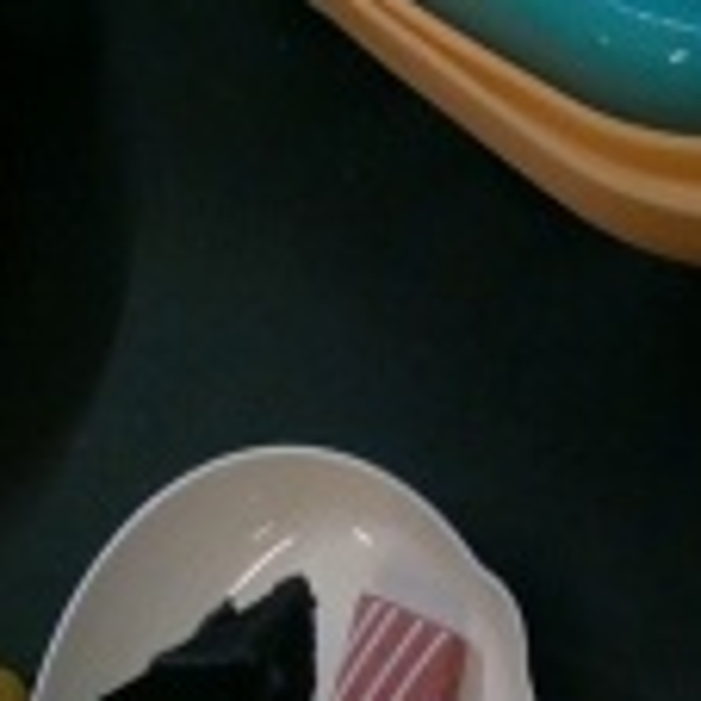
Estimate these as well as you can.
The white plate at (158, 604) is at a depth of 9.4 inches.
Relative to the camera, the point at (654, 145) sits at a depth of 4.4 inches.
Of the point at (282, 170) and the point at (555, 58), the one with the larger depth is the point at (282, 170).
